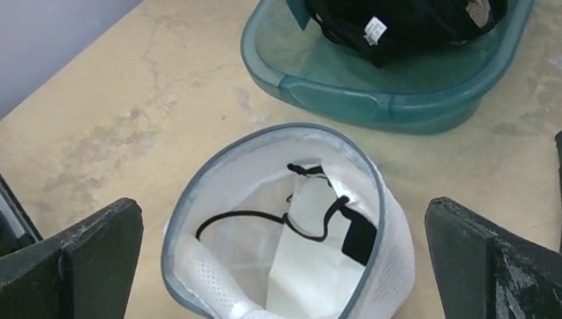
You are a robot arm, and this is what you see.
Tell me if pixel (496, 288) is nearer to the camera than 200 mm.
yes
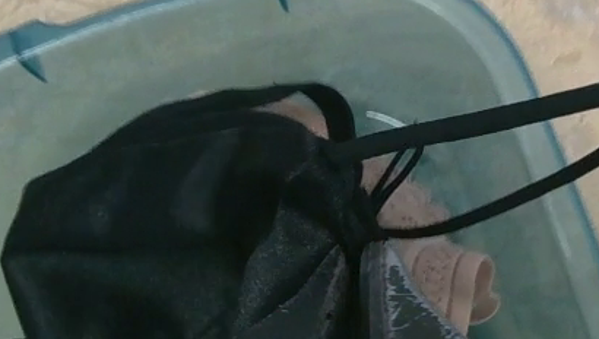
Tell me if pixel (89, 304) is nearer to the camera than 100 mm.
no
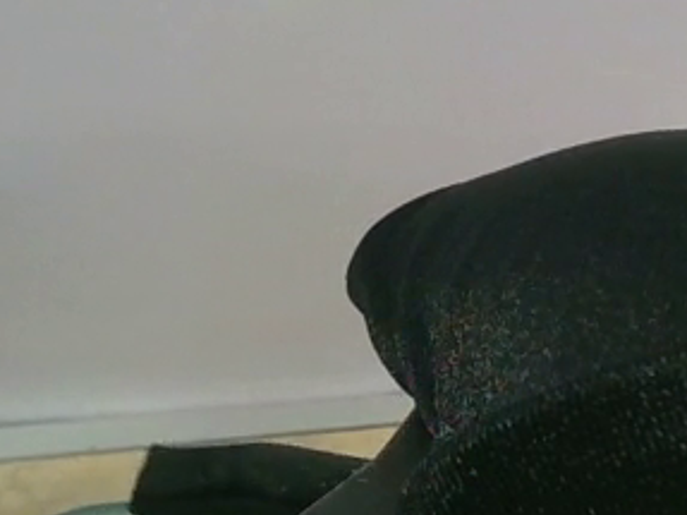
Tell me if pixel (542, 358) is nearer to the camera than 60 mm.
no
